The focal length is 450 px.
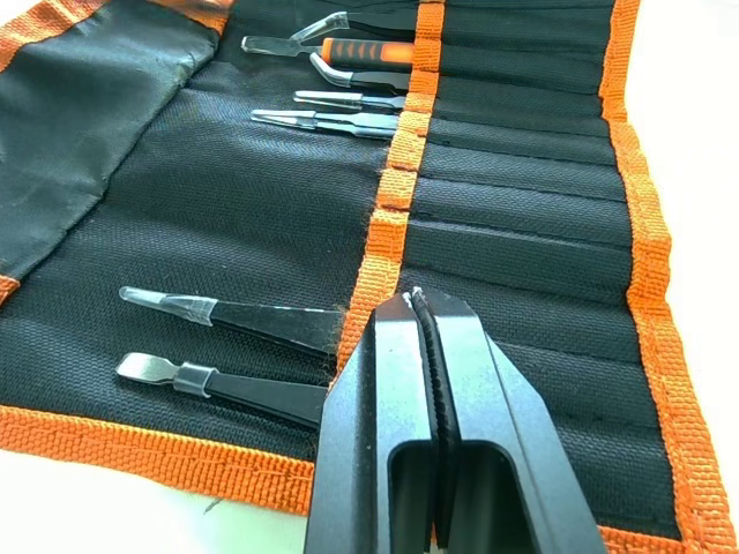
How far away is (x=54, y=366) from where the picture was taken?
10.0 cm

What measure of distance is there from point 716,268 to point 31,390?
0.528 ft

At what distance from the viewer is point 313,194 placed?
128mm

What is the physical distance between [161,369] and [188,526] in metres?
0.033

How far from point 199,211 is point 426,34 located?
107 millimetres

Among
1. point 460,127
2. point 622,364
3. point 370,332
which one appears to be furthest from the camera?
point 460,127

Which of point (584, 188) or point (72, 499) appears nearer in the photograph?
point (72, 499)

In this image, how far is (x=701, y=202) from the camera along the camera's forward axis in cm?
12.1

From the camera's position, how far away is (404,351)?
0.071m

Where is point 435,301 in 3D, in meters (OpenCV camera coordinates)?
(0.013, 0.006, 0.087)

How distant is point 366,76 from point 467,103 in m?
0.036

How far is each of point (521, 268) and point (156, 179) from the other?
106mm

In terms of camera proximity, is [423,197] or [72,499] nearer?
[72,499]

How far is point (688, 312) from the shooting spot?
0.341 ft

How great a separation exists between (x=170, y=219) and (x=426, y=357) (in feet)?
0.293

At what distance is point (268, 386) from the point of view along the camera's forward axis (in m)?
0.096

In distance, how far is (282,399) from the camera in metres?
0.094

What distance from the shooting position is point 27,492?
8.5 centimetres

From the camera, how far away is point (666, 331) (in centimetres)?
10.2

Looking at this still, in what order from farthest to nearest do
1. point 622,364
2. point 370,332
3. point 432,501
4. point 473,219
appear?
1. point 473,219
2. point 622,364
3. point 370,332
4. point 432,501

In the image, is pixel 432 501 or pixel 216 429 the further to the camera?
pixel 216 429

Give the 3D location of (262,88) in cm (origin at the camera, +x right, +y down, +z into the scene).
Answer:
(-3.8, -6.6, 16.2)

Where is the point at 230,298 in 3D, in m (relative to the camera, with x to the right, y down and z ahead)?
(-0.034, 0.006, 0.111)
